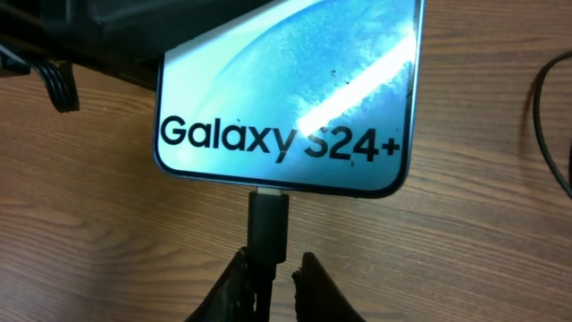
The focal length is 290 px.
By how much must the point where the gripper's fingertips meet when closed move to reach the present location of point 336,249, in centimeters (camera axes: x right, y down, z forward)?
(5.1, 5.2, 18.6)

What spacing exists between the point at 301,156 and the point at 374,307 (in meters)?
0.242

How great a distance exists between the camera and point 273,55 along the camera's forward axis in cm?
8.0

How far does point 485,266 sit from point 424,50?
21.6 centimetres

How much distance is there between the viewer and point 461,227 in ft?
0.859

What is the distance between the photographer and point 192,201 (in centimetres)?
32.2

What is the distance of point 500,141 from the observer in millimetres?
269

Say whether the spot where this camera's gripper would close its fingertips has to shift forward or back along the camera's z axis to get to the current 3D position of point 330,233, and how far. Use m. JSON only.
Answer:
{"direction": "forward", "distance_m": 0.190}

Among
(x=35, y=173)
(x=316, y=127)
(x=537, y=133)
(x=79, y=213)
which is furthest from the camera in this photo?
(x=35, y=173)

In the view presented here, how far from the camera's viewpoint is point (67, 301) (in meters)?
0.329

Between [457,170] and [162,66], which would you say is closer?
[162,66]

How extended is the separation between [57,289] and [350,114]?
1.363 ft

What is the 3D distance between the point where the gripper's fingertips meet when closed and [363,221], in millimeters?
203

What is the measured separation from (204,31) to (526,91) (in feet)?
1.047

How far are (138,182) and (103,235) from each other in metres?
0.074

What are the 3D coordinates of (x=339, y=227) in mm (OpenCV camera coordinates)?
(54, 66, 284)

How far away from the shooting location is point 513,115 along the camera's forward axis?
27.1 cm

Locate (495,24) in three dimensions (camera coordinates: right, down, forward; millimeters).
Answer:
(216, -138, 292)

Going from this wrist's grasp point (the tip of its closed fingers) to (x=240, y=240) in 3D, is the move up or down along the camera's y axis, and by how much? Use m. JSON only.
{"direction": "down", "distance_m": 0.049}

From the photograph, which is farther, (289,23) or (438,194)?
(438,194)

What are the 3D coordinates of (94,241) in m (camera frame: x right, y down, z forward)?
(-0.223, 0.095, 0.338)

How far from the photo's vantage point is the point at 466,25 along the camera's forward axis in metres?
0.298

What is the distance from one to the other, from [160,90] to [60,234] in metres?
0.371

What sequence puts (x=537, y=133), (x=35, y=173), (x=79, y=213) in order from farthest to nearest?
(x=35, y=173), (x=79, y=213), (x=537, y=133)

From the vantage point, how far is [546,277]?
0.242 m

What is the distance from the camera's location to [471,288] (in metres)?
0.251

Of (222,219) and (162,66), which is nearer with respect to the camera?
(162,66)
